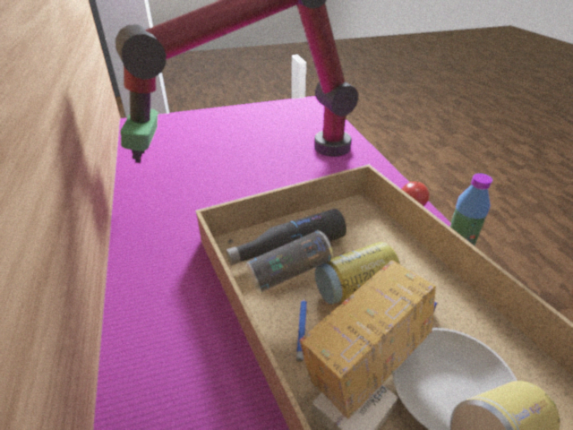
For this photo, is the bottle at 472,209 or the spot at 396,371 closer to the camera? The spot at 396,371
Depth check: is the spot at 372,210 in front of the spot at 350,164 from the camera's point of view? Yes or no? Yes
in the picture how much farther away the spot at 121,15 is than the spot at 343,244
I need it in mm. A rough figure will do. 767 mm
